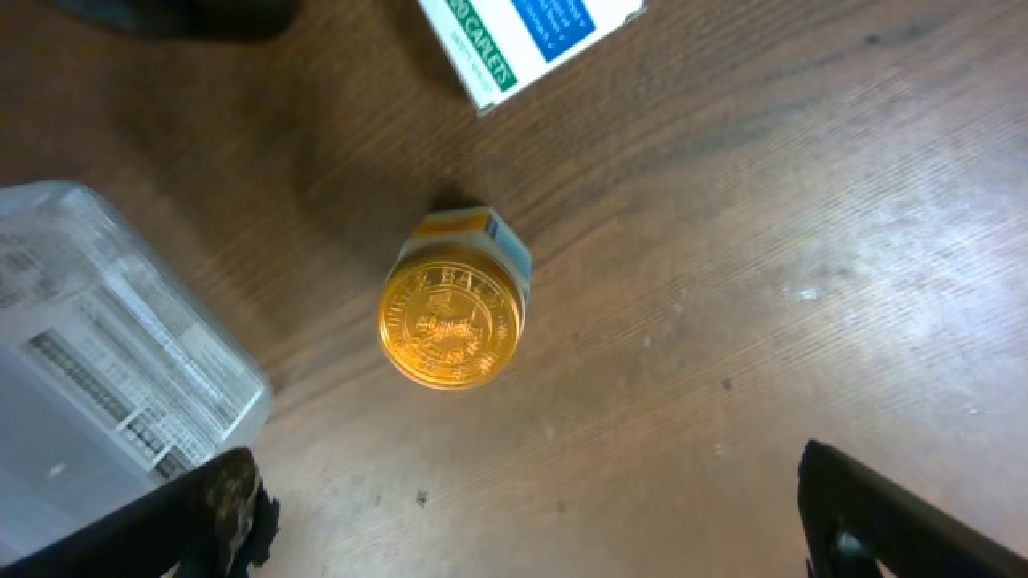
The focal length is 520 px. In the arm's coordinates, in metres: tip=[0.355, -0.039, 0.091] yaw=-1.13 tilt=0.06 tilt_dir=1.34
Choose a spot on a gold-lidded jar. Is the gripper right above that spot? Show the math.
Gold-lidded jar: at (458, 283)
Going straight down, the gripper lands at: (519, 347)
Offset right in the picture ≈ -0.016 m
Offset up in the picture ≈ 0.018 m
Picture right, in the arm's axes = (cos(yaw), sin(yaw)) = (cos(-1.13), sin(-1.13)) = (0.427, -0.904)
Picture up, in the arm's axes = (-sin(yaw), cos(yaw)) = (0.904, 0.427)
Move = offset right × picture right + offset up × picture up = -0.016 × (0.427, -0.904) + 0.018 × (0.904, 0.427) = (0.009, 0.022) m
Target = tip + move = (0.355, -0.039) + (0.009, 0.022) = (0.364, -0.017) m
Distance to move = √(0.009² + 0.022²) = 0.024 m
Lined up (within 0.02 m)? 0.024 ≥ 0.02, so no
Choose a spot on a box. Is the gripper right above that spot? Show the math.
Box: at (508, 39)
Going straight down, the gripper lands at: (519, 347)
Offset right in the picture ≈ -0.004 m
Offset up in the picture ≈ 0.076 m
Picture right, in the arm's axes = (cos(yaw), sin(yaw)) = (cos(-1.13), sin(-1.13)) = (0.427, -0.904)
Picture up, in the arm's axes = (-sin(yaw), cos(yaw)) = (0.904, 0.427)
Move = offset right × picture right + offset up × picture up = -0.004 × (0.427, -0.904) + 0.076 × (0.904, 0.427) = (0.067, 0.036) m
Target = tip + move = (0.355, -0.039) + (0.067, 0.036) = (0.422, -0.003) m
Distance to move = √(0.067² + 0.036²) = 0.076 m
Lined up (within 0.02 m)? 0.076 ≥ 0.02, so no
